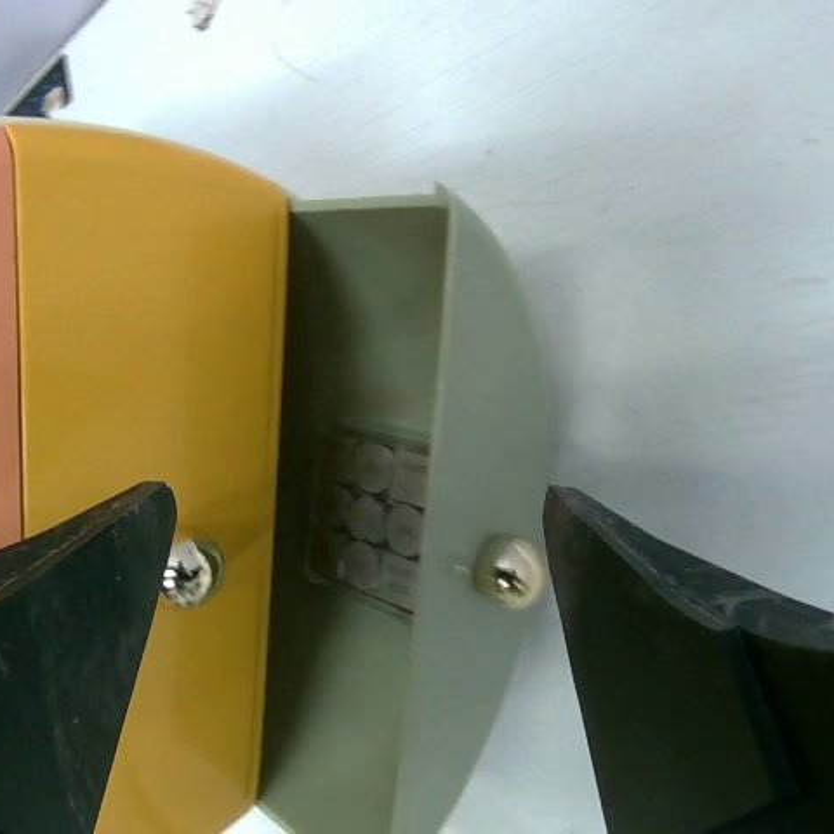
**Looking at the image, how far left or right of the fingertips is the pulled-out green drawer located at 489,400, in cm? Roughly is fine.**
4 cm to the right.

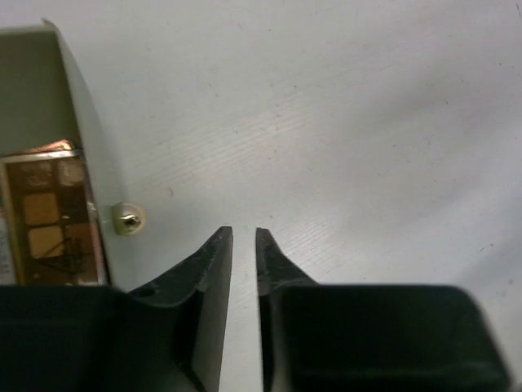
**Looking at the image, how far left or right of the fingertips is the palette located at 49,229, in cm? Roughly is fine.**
12 cm to the left.

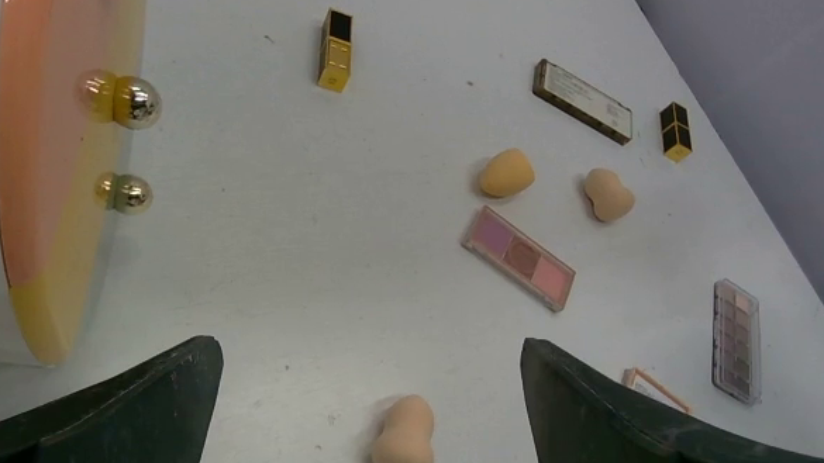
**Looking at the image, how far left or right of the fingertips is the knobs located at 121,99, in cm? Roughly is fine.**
11 cm to the left.

